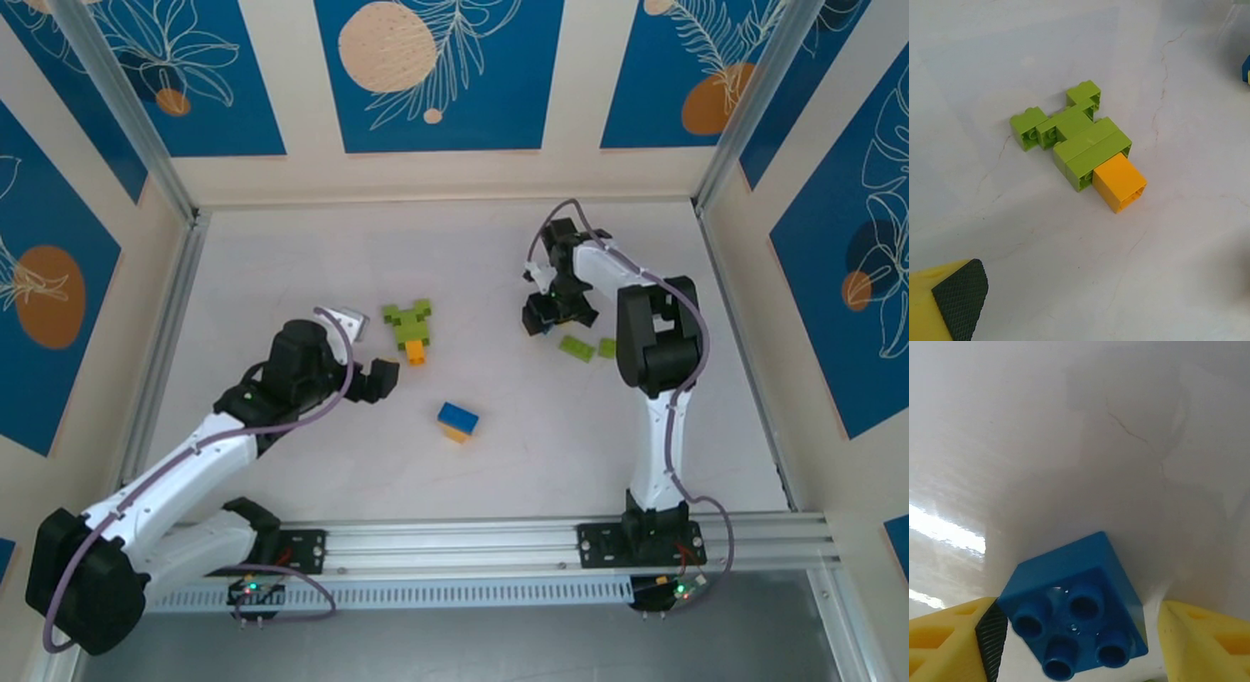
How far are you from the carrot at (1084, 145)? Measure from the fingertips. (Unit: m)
Measured from the fingertips, the carrot at (1084, 145) is 0.174m away.
